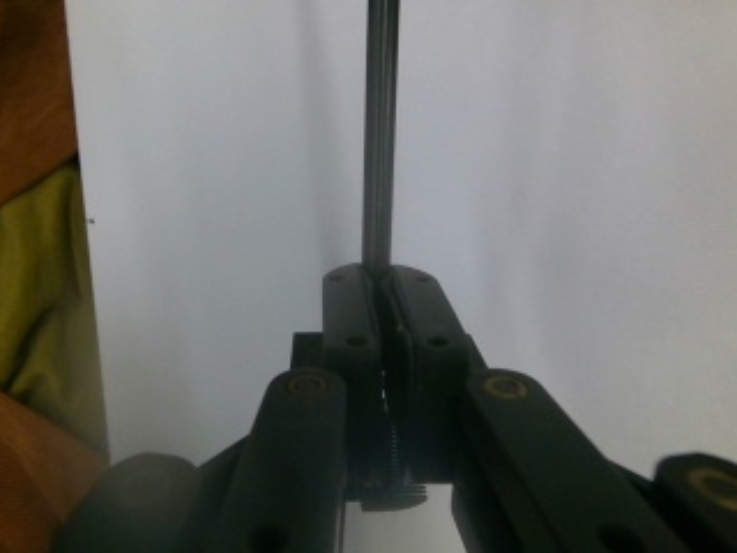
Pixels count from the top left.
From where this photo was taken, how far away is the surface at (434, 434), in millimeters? 74 mm, roughly.
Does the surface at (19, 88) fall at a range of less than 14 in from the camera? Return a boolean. True
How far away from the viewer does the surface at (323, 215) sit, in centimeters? 18 cm, roughly.
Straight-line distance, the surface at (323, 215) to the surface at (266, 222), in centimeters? 2 cm
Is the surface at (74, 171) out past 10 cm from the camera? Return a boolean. True
